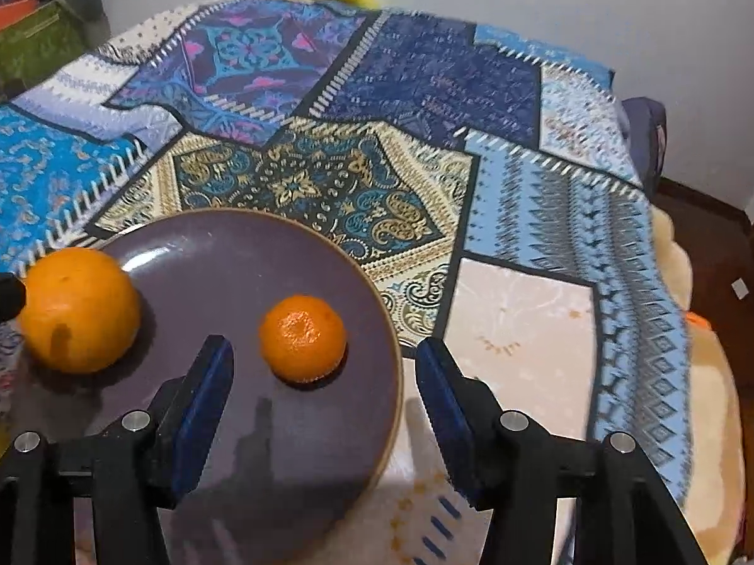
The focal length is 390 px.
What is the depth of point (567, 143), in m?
0.295
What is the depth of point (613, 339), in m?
0.177
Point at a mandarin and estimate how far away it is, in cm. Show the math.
Location: (303, 337)
Opposite edges: (284, 298), (321, 380)
Apparent size = sqrt((321 - 284)**2 + (380 - 298)**2) = 90 px
Actual size ~ 3.8 cm
Distance = focal length * actual size / apparent size = 390 * 3.8 / 90 = 16.5 cm
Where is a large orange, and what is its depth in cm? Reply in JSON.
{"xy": [80, 308], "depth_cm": 14.9}
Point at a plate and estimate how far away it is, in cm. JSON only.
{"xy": [233, 464], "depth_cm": 14.7}
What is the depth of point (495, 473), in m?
0.061
